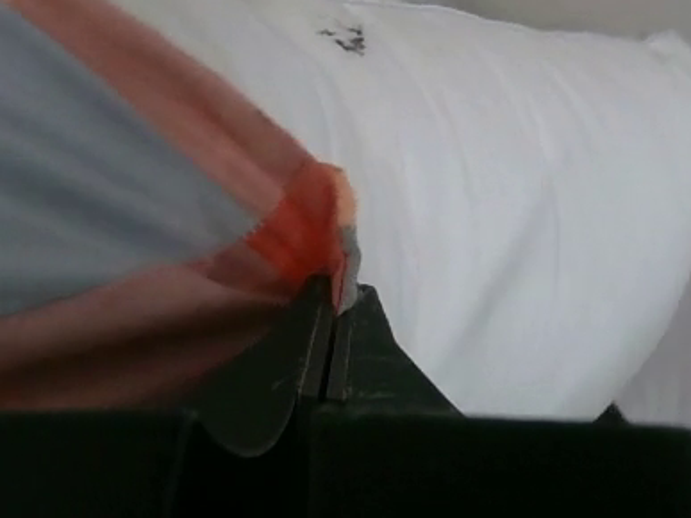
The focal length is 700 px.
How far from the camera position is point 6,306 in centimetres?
21.7

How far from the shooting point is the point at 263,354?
10.1 centimetres

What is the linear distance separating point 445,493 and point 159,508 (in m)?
0.015

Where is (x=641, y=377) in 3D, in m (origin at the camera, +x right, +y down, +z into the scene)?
(0.286, 0.114, 0.675)

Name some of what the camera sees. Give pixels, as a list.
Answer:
- white pillow (507, 179)

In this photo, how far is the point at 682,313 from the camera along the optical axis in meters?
0.726

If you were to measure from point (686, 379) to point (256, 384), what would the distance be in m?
0.736

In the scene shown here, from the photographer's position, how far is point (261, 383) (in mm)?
91

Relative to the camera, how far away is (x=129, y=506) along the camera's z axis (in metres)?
0.034

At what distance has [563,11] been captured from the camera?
1.909 ft

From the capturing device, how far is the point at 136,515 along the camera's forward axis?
0.112 feet

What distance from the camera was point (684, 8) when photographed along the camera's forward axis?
52.1 centimetres

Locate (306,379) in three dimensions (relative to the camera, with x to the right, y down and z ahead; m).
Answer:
(-0.005, 0.016, 0.092)

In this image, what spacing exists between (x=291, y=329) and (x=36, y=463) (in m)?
0.079
